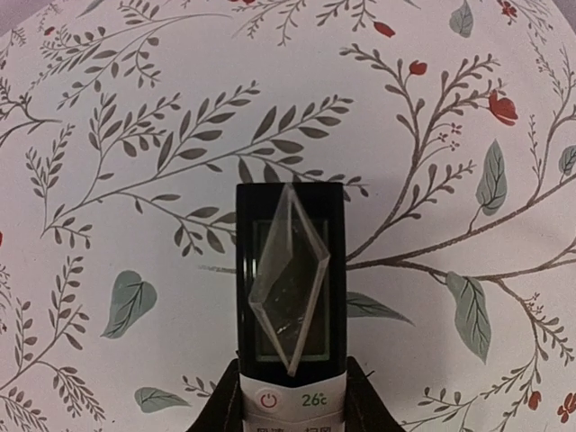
Q1. How far is the remote control at (269, 399) from where the picture was taken?
1: 210mm 2: 70mm 3: 41mm 4: 121mm
A1. 2: 70mm

Q2. Distance from camera to pixel (262, 398): does it exceed 200mm?
1: Yes 2: No
A2. 2: No

Q3. How far do you reckon the remote control at (269, 399) is from pixel (284, 414), in millimetres?
A3. 6mm

Q4. Depth ordering question: pixel (339, 308) in front of pixel (433, 287) relative to the camera?
1: No 2: Yes
A4. 2: Yes

Q5. As seen in the photo, which lies farther from the camera: pixel (42, 205) or pixel (284, 414)?
1: pixel (284, 414) 2: pixel (42, 205)
A5. 2: pixel (42, 205)

Q6. Tell me how far into the scene pixel (429, 160) sits, measured from the camera.
1: 210mm 2: 104mm 3: 423mm 4: 51mm
A6. 2: 104mm

Q7. Depth to pixel (118, 263), please.
1: 15mm 2: 28mm 3: 104mm 4: 54mm
A7. 3: 104mm

